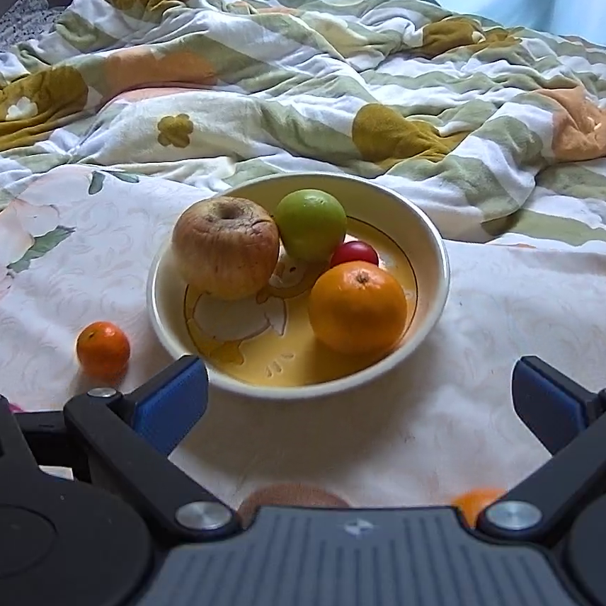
Query: Give me the width of the wrinkled brown apple at x=226, y=246, please. No need to be exact.
Result: 7 centimeters.
Query: will need to grip the large orange, how wide is it
No need to be exact.
Result: 6 centimeters.
Query: Could you work out the distance between the cream bowl at x=437, y=255 and the green apple at x=312, y=223? No need to be exact.
Result: 8 centimeters.
Query: Length of the straight line joining the large orange at x=358, y=307 and the small tangerine at x=103, y=347? No need to be exact.
Result: 16 centimeters.
Query: What's the camera's distance to the cream bowl? No need to be exact.
Result: 34 centimeters.
